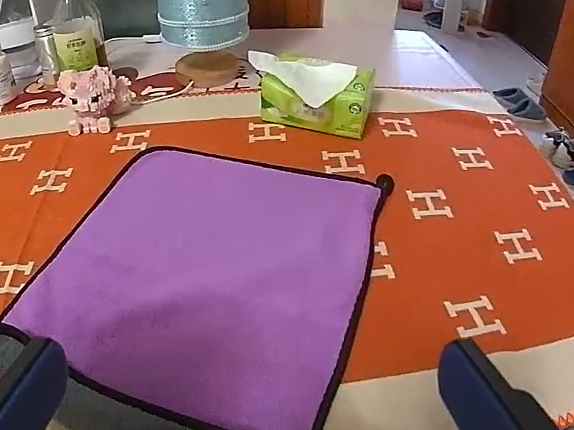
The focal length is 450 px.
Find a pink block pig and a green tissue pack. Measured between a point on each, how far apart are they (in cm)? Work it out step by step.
Pink block pig: pixel (97, 94), depth ~ 55.0 cm
Green tissue pack: pixel (301, 90), depth ~ 51.1 cm
Difference in the image plane ~ 26.0 cm
Depth difference = 55.0 - 51.1 = 3.9 cm
Straight-line distance = sqrt(difference in the image plane**2 + depth difference**2) = sqrt(26.0**2 + 3.9**2) = 26.3 cm
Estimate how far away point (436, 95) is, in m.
0.636
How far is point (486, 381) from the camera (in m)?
0.091
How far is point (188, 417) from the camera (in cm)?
28.7
